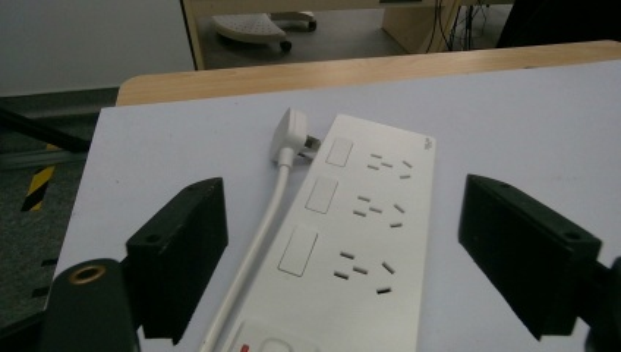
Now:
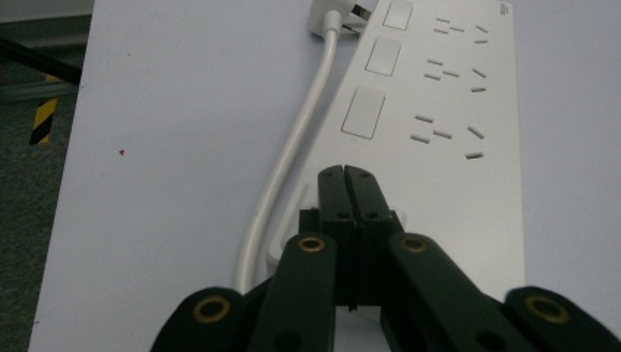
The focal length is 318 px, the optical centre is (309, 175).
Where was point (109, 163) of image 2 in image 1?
hidden
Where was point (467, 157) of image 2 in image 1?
[378, 292]
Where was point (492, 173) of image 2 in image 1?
[397, 308]
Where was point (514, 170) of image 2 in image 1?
[415, 305]
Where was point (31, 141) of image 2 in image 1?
[23, 208]
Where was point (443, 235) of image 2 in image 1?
out of view
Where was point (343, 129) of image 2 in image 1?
[279, 267]
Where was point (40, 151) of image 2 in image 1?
[30, 219]
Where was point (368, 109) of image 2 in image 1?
[302, 247]
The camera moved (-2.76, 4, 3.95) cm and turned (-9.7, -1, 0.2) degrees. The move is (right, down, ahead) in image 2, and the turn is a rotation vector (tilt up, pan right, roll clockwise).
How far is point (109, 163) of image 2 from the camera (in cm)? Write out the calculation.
Match in image 1: hidden, so can't triangulate
Depth ≈ 15.0 cm
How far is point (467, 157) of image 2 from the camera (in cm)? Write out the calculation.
Match in image 1: (378, 292)
Lens distortion: small
With the camera's turn undone = (378, 292) rotated by (9.7, 1, -0.2) degrees = (381, 234)
Parallax in x = 381 − 467 = -86 px
Pixels from centre = 381 − 309 = 72 px
Depth = (focal length × move right − pixels from centre × move ahead) ÷ parallax = (318 × (-2.76) − 72 × 3.95) ÷ (-86) = (-877.68 − 284.4) ÷ (-86) = -1162.08 ÷ (-86) = 13.5 cm
